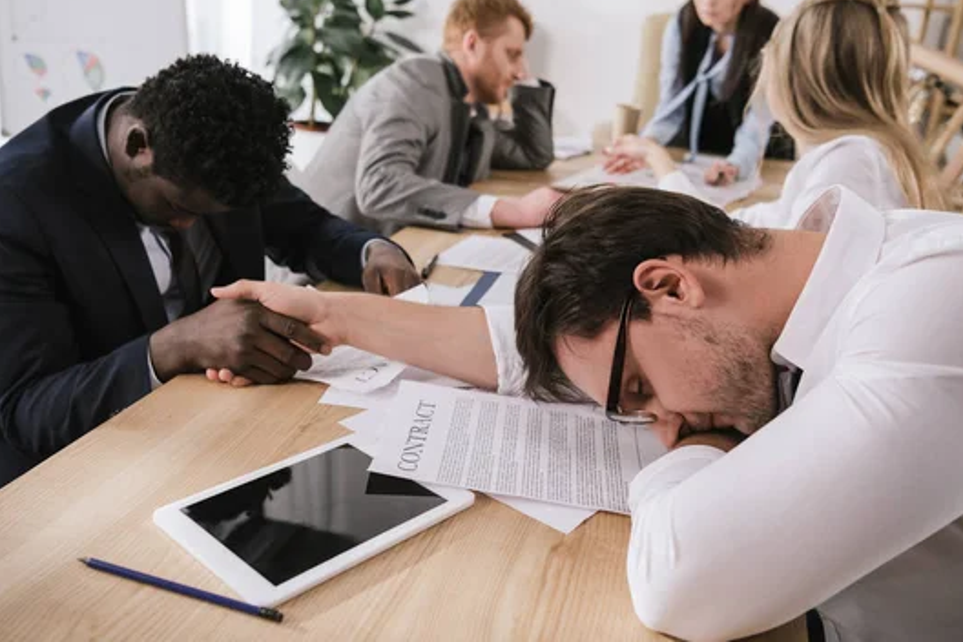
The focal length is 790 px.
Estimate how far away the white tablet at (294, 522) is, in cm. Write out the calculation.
Opposite edges: (153, 520), (472, 494)
Real span: about 29.4 cm
Apparent span = sqrt((472 - 153)^2 + (520 - 494)^2) = 320 px
Depth = focal length * real span / apparent span = 790 * 29.4 / 320 = 72.6 cm
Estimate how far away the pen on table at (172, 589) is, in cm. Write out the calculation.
Opposite edges: (80, 560), (282, 618)
Real span: about 16.8 cm
Apparent span = sqrt((282 - 80)^2 + (618 - 560)^2) = 210 px
Depth = focal length * real span / apparent span = 790 * 16.8 / 210 = 63.2 cm
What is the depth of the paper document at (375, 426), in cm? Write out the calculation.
Opposite edges: (320, 401), (592, 512)
Real span: about 28.8 cm
Apparent span = sqrt((592 - 320)^2 + (512 - 401)^2) = 294 px
Depth = focal length * real span / apparent span = 790 * 28.8 / 294 = 77.4 cm
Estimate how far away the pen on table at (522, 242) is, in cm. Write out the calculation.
Opposite edges: (504, 233), (535, 249)
Real span: about 7.6 cm
Apparent span = sqrt((535 - 504)^2 + (249 - 233)^2) = 35 px
Depth = focal length * real span / apparent span = 790 * 7.6 / 35 = 171.5 cm
